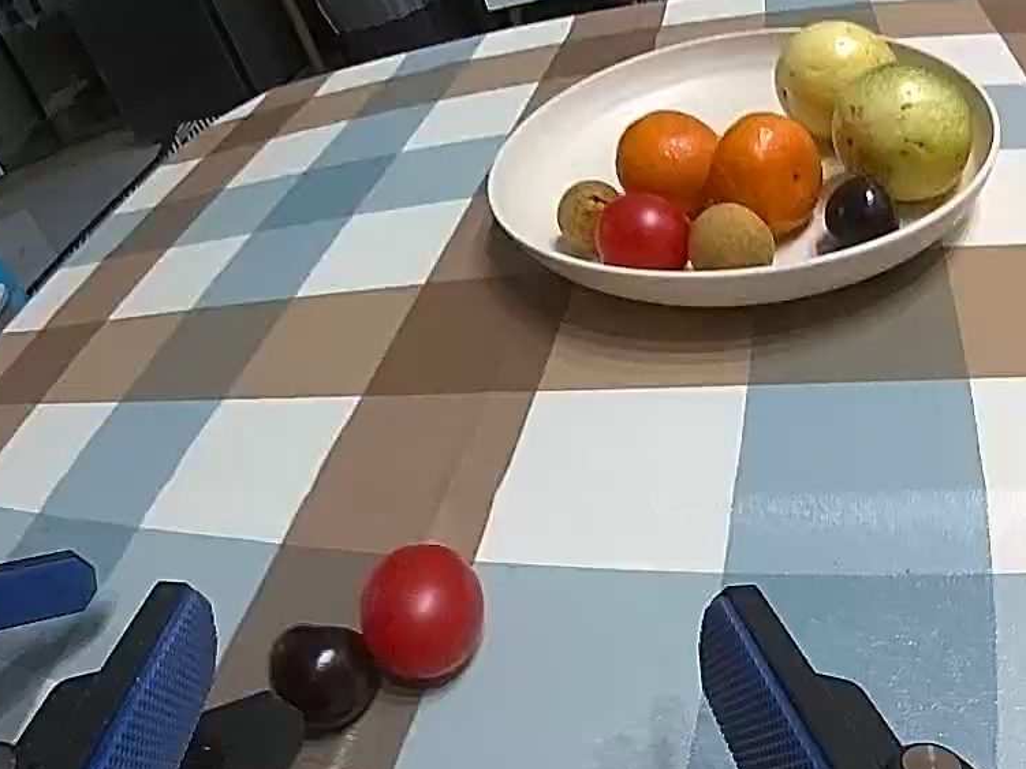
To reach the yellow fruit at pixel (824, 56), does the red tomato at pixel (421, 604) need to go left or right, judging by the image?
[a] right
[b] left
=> [a]
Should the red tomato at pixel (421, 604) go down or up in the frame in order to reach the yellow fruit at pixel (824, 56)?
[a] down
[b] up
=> [b]
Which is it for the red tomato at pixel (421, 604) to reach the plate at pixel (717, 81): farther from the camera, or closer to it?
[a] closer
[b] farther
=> [b]
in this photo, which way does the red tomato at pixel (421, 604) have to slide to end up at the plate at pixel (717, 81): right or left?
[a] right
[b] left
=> [a]
